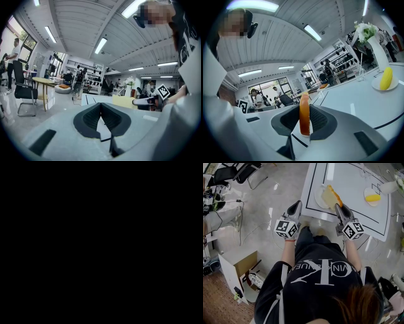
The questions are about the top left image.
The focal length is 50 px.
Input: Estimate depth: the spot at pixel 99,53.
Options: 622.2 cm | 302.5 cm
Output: 302.5 cm
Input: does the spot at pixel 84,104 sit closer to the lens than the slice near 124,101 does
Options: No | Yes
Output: No
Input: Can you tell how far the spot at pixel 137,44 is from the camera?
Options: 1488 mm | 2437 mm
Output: 1488 mm
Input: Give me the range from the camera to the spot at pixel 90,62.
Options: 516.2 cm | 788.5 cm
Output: 516.2 cm
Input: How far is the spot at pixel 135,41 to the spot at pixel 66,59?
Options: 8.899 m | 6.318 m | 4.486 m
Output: 6.318 m
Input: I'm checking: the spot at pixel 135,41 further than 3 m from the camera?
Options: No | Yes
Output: No
